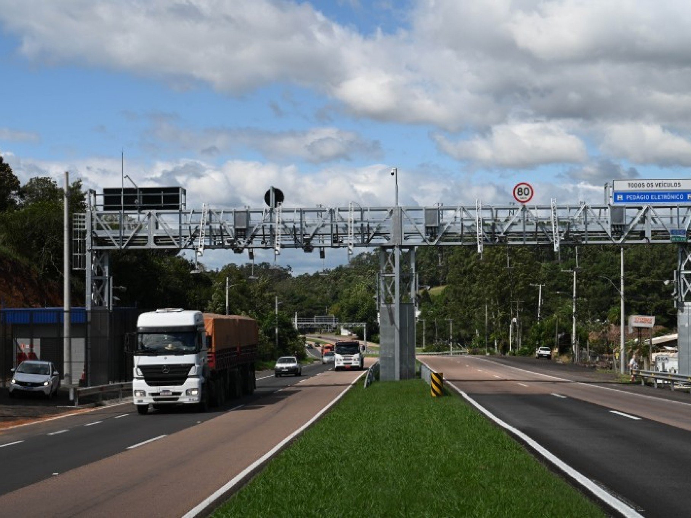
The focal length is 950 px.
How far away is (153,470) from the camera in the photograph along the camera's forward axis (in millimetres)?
16667

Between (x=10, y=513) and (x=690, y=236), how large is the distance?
137 feet

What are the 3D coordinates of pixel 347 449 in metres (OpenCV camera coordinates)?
(0.05, 3.50, 17.33)

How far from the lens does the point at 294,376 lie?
223 ft

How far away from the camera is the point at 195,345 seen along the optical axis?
32095mm

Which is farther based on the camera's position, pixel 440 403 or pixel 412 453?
pixel 440 403

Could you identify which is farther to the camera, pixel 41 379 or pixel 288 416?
pixel 41 379

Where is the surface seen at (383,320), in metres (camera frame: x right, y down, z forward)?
(1.91, 3.12, 48.11)

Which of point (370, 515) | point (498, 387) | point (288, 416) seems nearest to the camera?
point (370, 515)

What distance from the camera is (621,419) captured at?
25.7 metres

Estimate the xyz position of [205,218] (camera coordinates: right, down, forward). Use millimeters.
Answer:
(-6994, -1998, 47209)

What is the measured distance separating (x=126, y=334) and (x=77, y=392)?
24.1ft

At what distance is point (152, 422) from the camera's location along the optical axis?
28.6m

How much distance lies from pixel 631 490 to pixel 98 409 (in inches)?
1074

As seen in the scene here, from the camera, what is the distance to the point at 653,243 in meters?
50.5

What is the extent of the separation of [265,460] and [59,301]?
5061cm

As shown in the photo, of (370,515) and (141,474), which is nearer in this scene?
(370,515)

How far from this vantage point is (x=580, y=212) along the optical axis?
47.5m

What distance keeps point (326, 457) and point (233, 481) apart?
7.94ft

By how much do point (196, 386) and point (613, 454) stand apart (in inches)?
690

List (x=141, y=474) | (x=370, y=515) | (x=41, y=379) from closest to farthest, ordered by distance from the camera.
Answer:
(x=370, y=515), (x=141, y=474), (x=41, y=379)

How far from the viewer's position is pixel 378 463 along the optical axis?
1514 centimetres

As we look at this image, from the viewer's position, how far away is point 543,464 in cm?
1538
